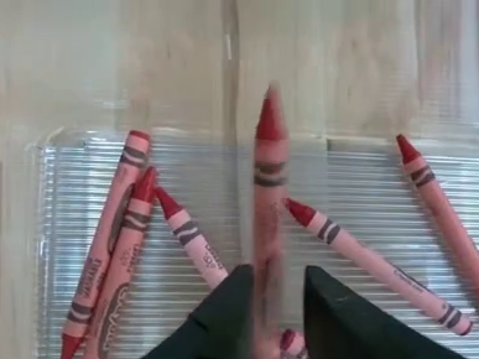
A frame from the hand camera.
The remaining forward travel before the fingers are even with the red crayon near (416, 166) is 0.070 metres.
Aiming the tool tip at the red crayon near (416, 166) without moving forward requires 0.061 metres right and 0.018 metres up.
